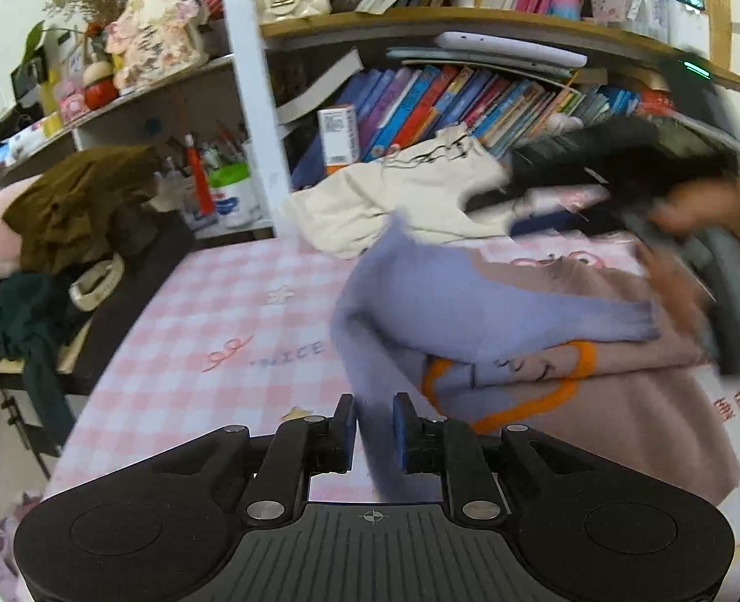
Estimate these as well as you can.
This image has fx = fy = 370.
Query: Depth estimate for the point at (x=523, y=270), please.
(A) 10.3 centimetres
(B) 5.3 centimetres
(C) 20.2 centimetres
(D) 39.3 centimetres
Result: (D)
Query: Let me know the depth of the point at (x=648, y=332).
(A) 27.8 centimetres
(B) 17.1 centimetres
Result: (A)
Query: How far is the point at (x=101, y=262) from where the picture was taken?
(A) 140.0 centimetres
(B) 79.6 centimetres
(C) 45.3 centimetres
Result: (C)
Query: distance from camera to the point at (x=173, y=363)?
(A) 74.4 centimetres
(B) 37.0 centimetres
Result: (B)
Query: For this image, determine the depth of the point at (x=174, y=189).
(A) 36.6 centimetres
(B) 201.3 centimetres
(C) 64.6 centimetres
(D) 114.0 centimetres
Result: (C)
